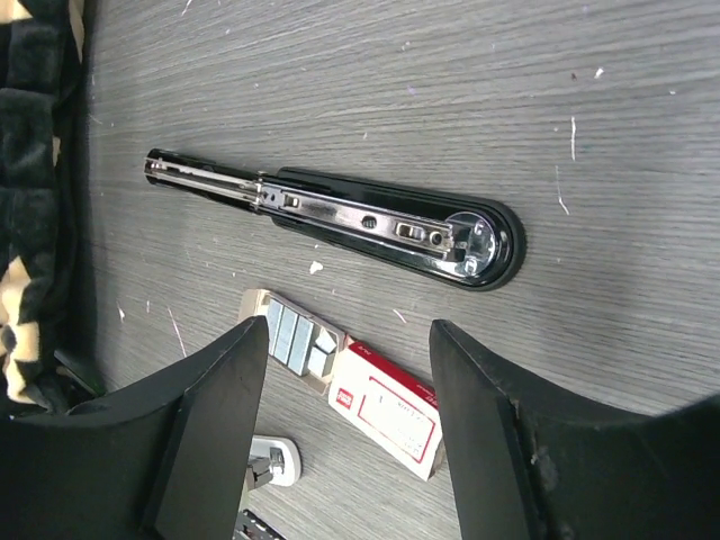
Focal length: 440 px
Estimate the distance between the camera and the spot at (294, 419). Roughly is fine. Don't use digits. Eleven inches
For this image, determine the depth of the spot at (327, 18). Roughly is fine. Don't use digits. Ten inches
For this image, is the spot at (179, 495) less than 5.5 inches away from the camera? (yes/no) Yes
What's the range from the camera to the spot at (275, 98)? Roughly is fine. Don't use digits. Eleven inches
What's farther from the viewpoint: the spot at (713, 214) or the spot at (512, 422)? The spot at (713, 214)
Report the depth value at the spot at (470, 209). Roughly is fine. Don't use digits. Eight inches
